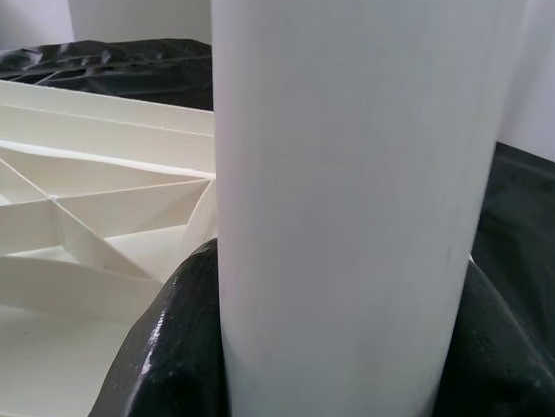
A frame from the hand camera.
Operator: What distance is the spot at (501, 251) from the camera at (cm)? Answer in a sentence.
Robot: By my estimate, the spot at (501, 251) is 29.2 centimetres from the camera.
Operator: Quick check: how far is the spot at (204, 314) from the spot at (546, 322) (cm)? Answer in a sentence.
Robot: The 3D distance between the spot at (204, 314) and the spot at (546, 322) comes to 24.6 centimetres.
Operator: Depth check: which is nearer the camera, the spot at (545, 186) or the spot at (204, 314)? Answer in a sentence.
Robot: Weighing the spot at (545, 186) against the spot at (204, 314) for camera distance, the nearer is the spot at (204, 314).
Operator: Please estimate how far the spot at (329, 208) lies from the spot at (542, 175). Use cm. Answer in a sentence.
Robot: The distance separating the spot at (329, 208) and the spot at (542, 175) is roughly 47.4 centimetres.
Operator: Which is the more distant of the spot at (542, 175) and the spot at (329, 208)? Answer in a sentence.
Robot: Out of the spot at (542, 175) and the spot at (329, 208), the one further from the camera is the spot at (542, 175).
